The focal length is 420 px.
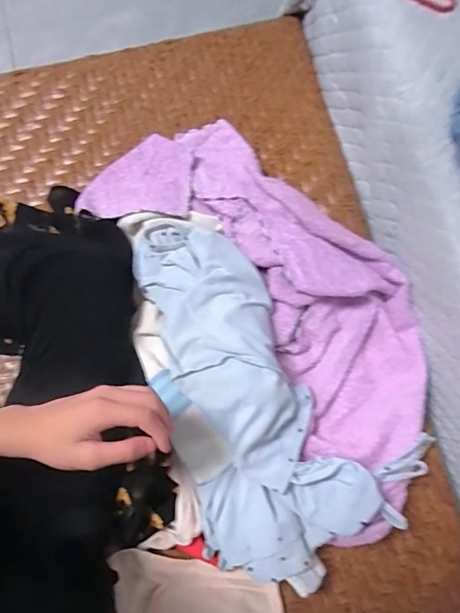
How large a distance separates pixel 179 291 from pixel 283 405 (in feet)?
0.630

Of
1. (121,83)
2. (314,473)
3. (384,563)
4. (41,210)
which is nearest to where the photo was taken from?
(314,473)

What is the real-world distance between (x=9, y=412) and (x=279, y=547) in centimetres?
32.6

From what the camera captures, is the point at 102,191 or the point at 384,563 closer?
the point at 384,563

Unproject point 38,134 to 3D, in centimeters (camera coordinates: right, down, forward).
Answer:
(-30.2, -26.5, 66.5)

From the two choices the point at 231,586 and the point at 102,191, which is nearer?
the point at 231,586

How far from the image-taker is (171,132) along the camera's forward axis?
675 millimetres

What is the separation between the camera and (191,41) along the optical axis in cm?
73.3

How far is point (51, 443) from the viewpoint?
13.36 inches

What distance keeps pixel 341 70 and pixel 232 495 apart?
1.945 feet

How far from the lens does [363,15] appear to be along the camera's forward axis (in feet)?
1.912

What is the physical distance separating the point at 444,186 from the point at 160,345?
1.252 feet

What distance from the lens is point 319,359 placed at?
0.566 metres

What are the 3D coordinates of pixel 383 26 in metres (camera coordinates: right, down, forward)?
(0.185, -0.339, 0.567)

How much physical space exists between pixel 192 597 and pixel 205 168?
577 millimetres

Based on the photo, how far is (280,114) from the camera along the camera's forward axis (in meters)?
0.704

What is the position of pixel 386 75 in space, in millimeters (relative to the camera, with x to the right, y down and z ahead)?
(188, -278, 562)

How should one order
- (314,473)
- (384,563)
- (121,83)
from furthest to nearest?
(121,83), (384,563), (314,473)

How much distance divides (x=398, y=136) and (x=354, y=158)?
132mm

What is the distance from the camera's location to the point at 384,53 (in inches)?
22.08

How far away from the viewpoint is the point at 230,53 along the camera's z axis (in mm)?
717

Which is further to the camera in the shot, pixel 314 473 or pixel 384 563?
pixel 384 563

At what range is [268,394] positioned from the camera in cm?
47.0
